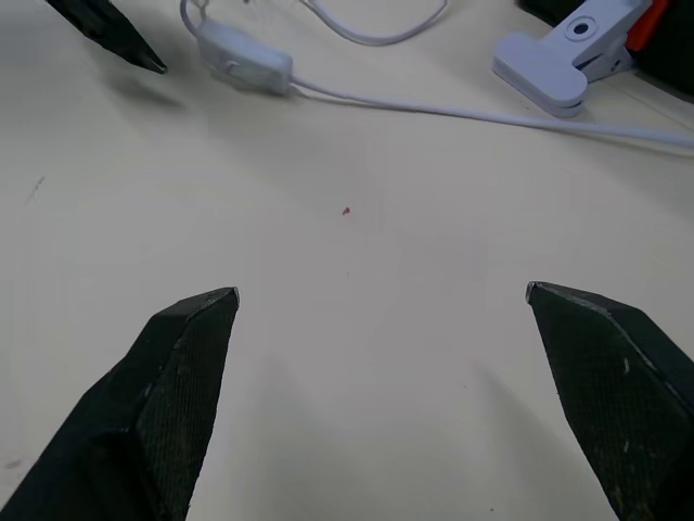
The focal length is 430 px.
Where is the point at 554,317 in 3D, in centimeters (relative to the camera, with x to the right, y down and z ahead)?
(4.5, 1.2, 9.1)

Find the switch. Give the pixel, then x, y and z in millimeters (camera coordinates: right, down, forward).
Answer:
[251,66], at (-55, -117, 257)

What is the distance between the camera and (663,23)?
260mm

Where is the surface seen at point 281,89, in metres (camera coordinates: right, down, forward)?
(-0.037, -0.106, 0.264)

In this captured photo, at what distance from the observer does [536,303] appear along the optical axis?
0.328 ft

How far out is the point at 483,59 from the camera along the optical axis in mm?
305

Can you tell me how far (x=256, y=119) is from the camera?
0.855 feet

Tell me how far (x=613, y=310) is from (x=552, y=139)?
219 mm

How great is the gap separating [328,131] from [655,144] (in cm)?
19.9

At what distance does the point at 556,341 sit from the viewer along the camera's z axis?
89mm

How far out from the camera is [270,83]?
261mm

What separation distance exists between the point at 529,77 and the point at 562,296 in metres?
0.224

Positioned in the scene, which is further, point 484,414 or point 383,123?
point 383,123

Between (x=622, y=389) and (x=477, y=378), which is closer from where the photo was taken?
(x=622, y=389)

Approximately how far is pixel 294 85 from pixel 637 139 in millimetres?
216

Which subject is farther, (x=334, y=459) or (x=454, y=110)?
(x=454, y=110)

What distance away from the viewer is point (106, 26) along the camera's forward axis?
23.6cm

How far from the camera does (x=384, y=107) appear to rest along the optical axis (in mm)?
271
